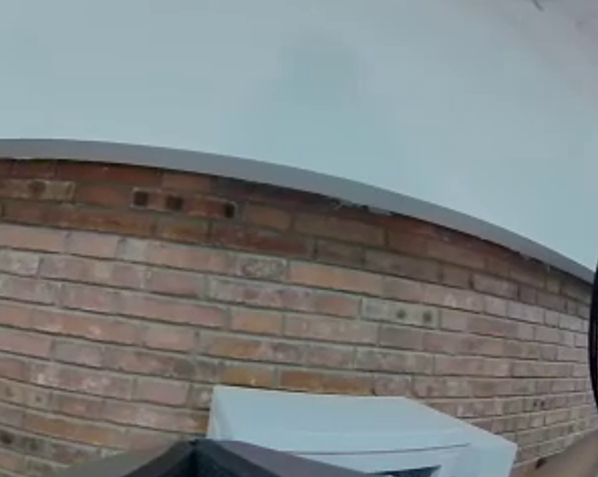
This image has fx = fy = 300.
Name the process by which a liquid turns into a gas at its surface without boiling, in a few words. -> Evaporation
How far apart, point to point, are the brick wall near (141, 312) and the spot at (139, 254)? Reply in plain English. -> Around 13 cm, point to point.
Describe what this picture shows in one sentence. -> A tilted close view shows a white boxy object in front of a reddish-brown brick wall, with a pale, smooth surface above and part of a dark gripper at the bottom edge.
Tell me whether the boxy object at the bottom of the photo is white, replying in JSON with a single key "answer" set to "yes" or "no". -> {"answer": "yes"}
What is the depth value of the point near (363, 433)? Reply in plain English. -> 39 cm.
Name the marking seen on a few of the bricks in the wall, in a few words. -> Dark round spots
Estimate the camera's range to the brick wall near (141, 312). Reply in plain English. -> Around 55 cm.
